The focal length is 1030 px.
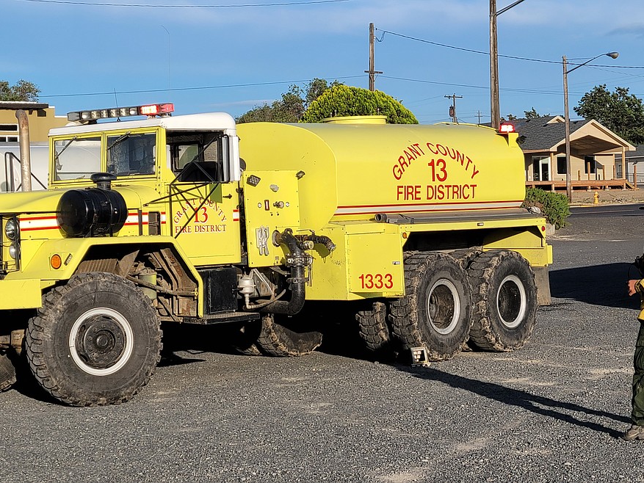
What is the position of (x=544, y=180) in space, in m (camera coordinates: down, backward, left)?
(-3.61, -61.48, -13.23)

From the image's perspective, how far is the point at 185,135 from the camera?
10070 mm

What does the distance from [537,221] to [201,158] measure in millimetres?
4978

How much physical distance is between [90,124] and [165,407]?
11.1 feet

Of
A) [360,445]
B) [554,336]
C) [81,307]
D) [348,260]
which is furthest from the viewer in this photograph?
[554,336]

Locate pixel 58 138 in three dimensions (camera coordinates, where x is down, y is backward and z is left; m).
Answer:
(-1.10, -10.80, 2.80)

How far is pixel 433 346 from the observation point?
11.3 metres

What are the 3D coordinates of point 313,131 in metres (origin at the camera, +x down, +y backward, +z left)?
(-1.21, -11.25, 0.09)

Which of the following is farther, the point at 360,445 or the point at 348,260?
the point at 348,260

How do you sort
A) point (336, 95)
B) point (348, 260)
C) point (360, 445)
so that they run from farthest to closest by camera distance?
point (336, 95) > point (348, 260) > point (360, 445)

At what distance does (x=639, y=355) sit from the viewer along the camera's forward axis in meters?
7.32

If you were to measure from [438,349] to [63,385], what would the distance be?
444cm

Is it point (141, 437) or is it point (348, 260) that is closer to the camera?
point (141, 437)

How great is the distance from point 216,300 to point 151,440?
2.66 meters

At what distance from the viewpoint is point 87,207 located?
8812 millimetres

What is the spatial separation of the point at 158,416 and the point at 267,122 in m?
4.38

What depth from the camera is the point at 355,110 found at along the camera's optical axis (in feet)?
87.9

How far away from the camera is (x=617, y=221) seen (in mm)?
35861

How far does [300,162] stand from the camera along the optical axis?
11163 mm

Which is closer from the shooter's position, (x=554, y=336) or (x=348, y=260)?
(x=348, y=260)

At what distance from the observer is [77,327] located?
8709 mm

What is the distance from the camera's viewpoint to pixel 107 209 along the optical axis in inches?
354

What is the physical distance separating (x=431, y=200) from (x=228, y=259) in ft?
9.21
